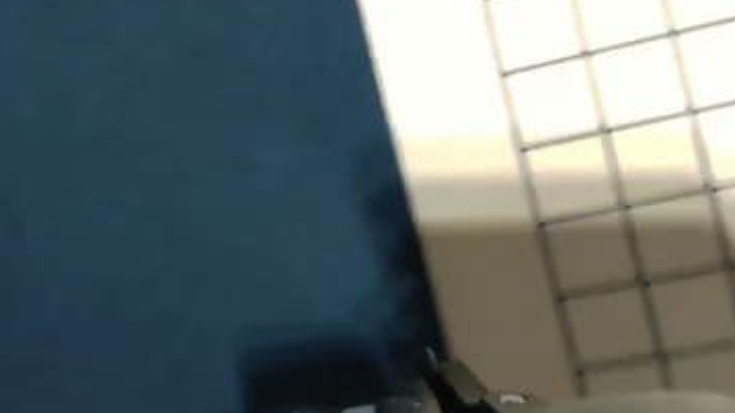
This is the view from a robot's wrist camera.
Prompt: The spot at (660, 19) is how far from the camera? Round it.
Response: about 27 cm

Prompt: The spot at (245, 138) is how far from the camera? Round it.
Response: about 28 cm

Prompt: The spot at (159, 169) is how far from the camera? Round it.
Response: about 29 cm

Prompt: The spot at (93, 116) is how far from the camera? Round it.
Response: about 29 cm

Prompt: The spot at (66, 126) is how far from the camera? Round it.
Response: about 29 cm

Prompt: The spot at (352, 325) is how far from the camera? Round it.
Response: about 29 cm

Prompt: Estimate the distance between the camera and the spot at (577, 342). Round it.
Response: about 28 cm

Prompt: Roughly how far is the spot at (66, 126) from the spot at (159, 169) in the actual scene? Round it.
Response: about 3 cm

